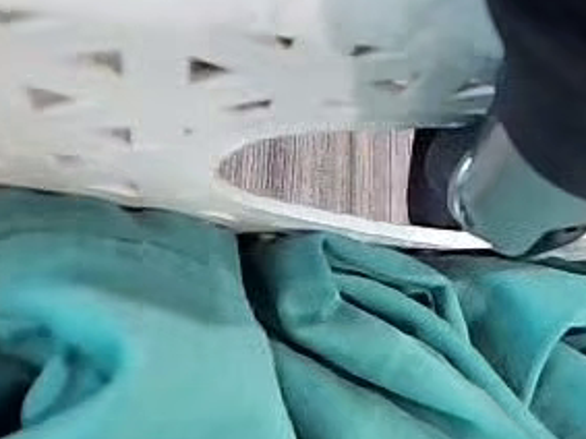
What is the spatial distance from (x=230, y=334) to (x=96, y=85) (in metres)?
0.052

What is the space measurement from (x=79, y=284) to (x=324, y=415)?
50 mm

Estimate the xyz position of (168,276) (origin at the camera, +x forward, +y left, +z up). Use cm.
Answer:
(12.0, 2.1, -1.0)

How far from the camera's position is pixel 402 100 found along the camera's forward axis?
0.082 meters

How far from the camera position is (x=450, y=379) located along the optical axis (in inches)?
5.30

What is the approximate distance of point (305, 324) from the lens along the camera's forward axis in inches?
5.30

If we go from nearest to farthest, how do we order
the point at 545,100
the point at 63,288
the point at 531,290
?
the point at 545,100 < the point at 63,288 < the point at 531,290

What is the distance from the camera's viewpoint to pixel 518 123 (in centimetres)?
7.4

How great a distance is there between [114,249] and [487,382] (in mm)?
86

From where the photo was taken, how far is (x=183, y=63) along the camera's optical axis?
0.245 ft

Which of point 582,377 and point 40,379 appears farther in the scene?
point 582,377

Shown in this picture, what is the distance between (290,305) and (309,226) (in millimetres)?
17

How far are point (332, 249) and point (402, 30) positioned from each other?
86 mm

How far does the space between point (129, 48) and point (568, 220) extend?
0.066 metres

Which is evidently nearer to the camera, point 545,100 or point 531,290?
point 545,100

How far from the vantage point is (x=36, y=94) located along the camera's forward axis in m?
0.086

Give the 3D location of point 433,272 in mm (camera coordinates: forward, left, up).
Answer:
(156, -35, -14)

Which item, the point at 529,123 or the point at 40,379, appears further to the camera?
the point at 40,379

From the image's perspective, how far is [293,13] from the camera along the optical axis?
64mm

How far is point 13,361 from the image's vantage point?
0.124 m

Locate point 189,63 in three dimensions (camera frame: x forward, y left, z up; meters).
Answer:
(0.075, 0.012, 0.018)

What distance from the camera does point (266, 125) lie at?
92 mm

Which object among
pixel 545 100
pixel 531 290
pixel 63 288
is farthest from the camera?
pixel 531 290
